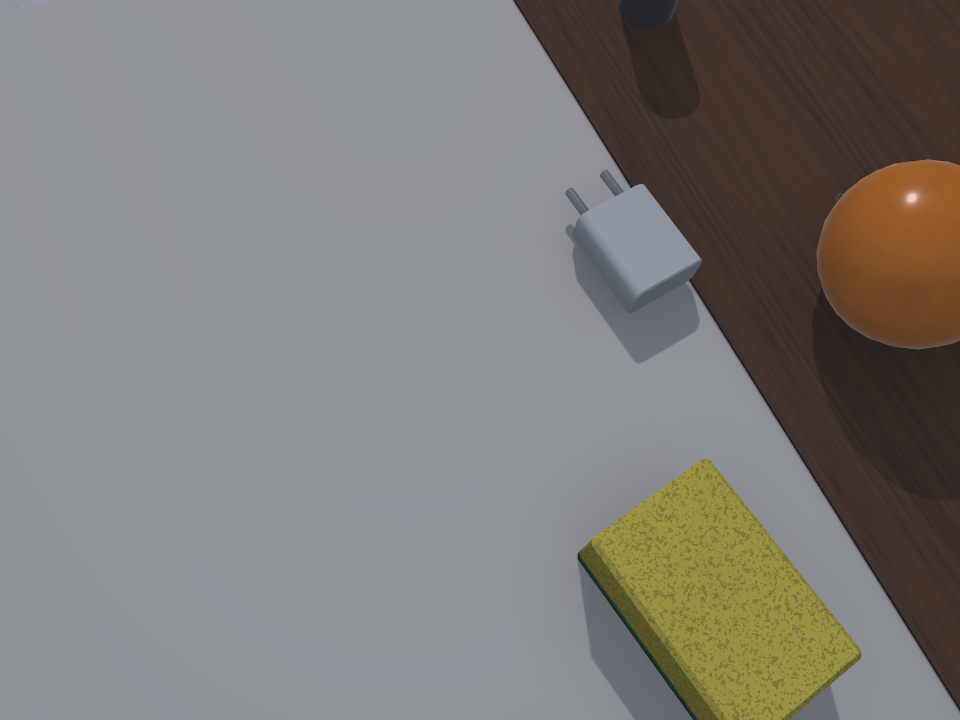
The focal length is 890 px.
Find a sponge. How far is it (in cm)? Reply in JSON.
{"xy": [717, 603], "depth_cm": 31.6}
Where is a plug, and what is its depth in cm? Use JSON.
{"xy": [633, 244], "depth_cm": 38.0}
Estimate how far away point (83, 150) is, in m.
0.41
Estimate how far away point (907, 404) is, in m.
0.38
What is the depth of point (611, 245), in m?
0.38
